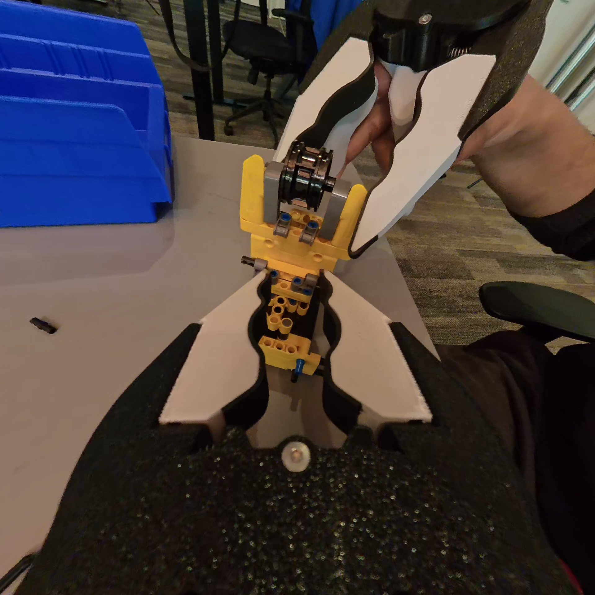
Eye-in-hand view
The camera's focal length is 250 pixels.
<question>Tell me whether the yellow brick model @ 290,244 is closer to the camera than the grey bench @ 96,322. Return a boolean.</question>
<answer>True</answer>
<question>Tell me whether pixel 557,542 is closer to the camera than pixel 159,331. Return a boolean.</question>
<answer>False</answer>
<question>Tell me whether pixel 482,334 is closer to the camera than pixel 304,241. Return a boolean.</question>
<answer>False</answer>
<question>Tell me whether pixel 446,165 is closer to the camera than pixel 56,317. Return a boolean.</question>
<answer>True</answer>
